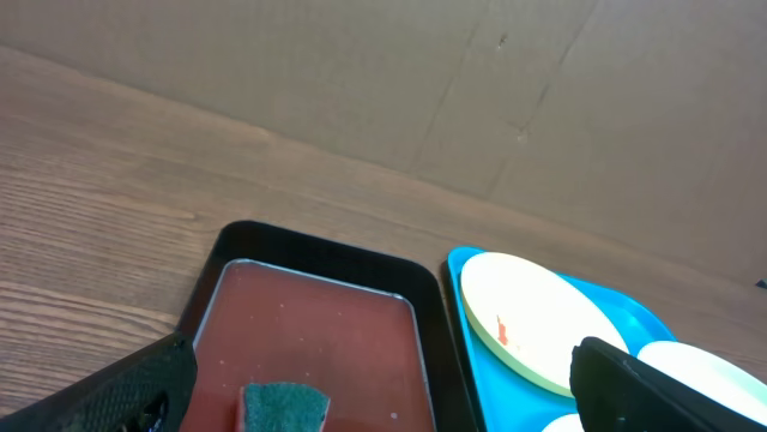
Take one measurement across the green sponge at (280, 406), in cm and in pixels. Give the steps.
Physical span ≈ 4.7 cm
Edge pixels: (242, 406), (328, 406)
Span in pixels = 328 - 242 = 86 px
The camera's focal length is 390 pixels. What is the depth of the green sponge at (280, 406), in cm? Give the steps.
Depth = focal length · physical span / span in pixels = 390 · 4.7 / 86 = 21.3 cm
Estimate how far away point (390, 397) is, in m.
0.27
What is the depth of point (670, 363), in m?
0.41
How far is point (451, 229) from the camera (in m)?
0.53
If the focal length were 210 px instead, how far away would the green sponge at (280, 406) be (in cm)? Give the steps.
Depth = focal length · physical span / span in pixels = 210 · 4.7 / 86 = 11.5 cm
